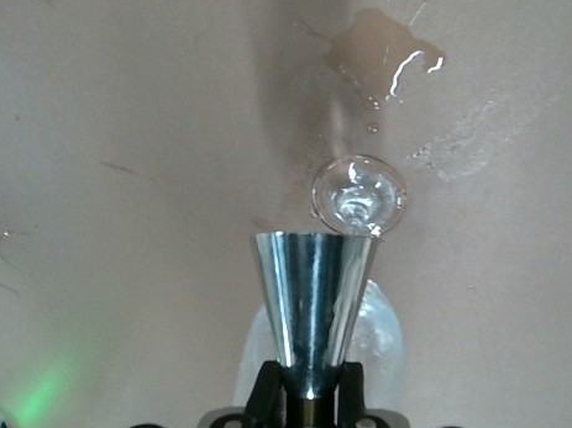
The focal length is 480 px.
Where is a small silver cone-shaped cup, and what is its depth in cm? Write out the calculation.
Pixel: (314, 273)
Edges: (310, 399), (315, 233)
Size in pixels = sqrt((315 - 310)^2 + (399 - 233)^2) = 166 px
Actual size ≈ 4.8 cm
Depth = focal length * actual size / size in pixels = 480 * 4.8 / 166 = 13.9 cm
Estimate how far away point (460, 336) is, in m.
0.419
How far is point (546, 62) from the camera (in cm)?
27.3
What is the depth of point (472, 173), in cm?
32.3
